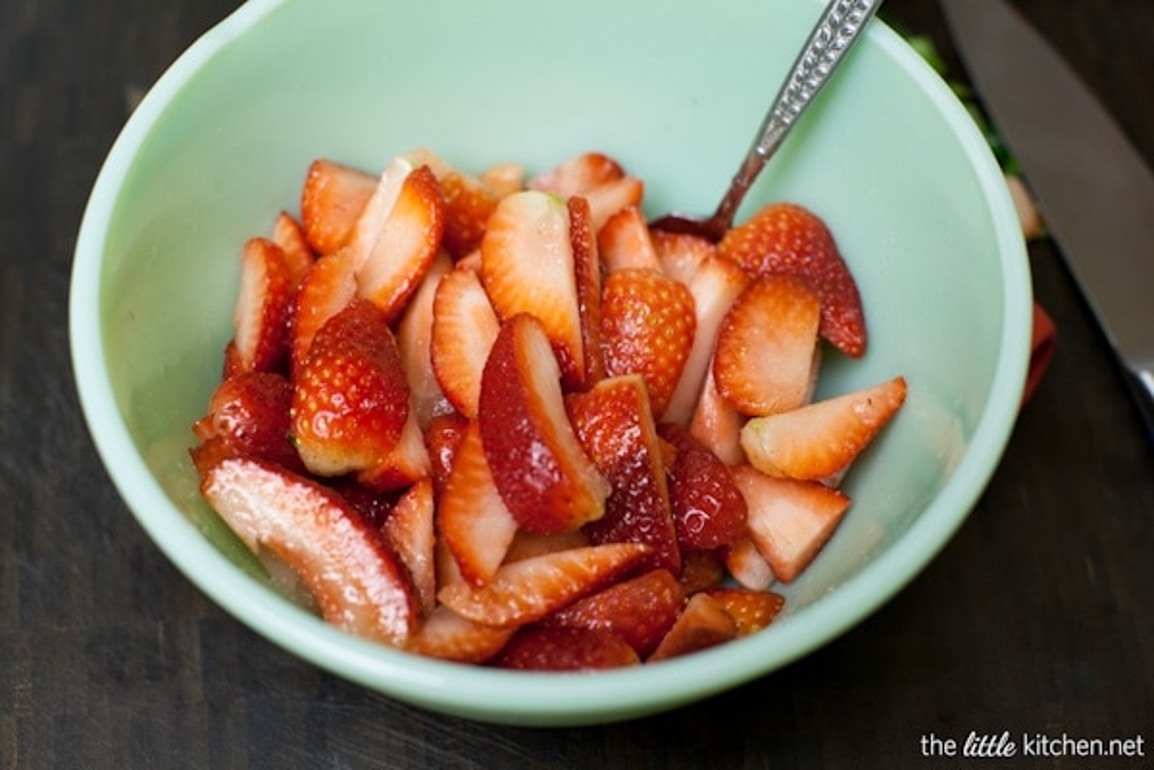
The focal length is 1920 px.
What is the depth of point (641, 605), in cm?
32.6
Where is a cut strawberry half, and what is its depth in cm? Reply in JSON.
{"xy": [318, 545], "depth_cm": 32.7}
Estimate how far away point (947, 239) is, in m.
0.358
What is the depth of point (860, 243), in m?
0.382
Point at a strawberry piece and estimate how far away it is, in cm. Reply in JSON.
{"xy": [535, 434], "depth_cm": 32.4}
